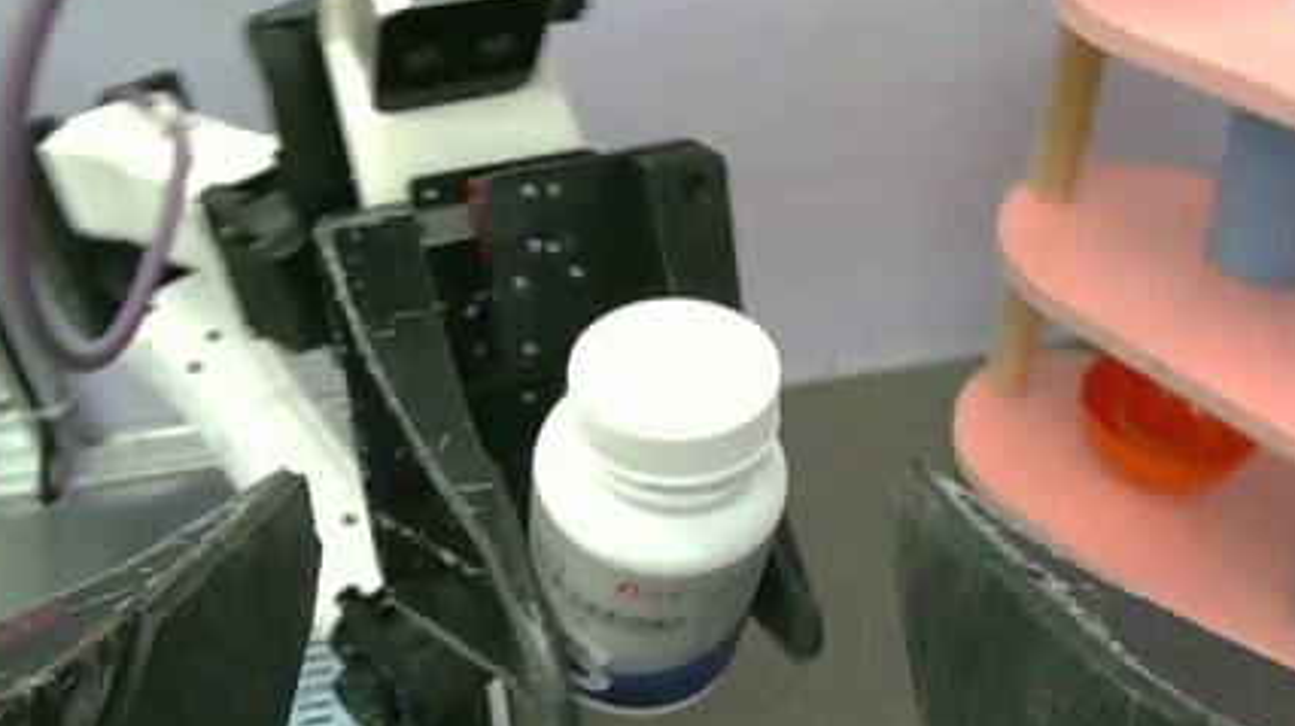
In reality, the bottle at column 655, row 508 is 0.05 metres wide.
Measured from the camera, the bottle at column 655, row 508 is 0.22 metres away.
